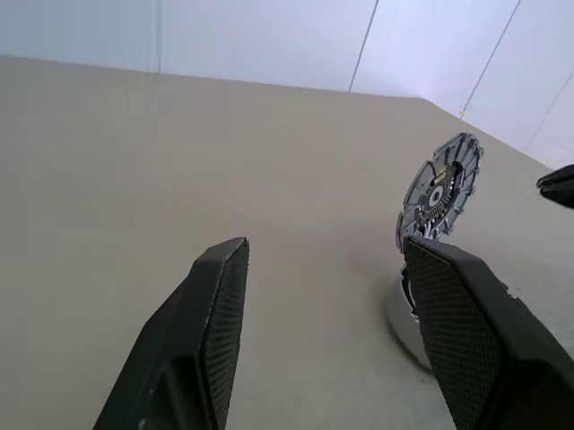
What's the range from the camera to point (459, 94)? Looks like 35.1 inches.
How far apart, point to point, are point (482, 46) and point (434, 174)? About 32.9 inches apart.
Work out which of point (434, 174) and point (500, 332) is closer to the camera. Point (500, 332) is nearer the lens.
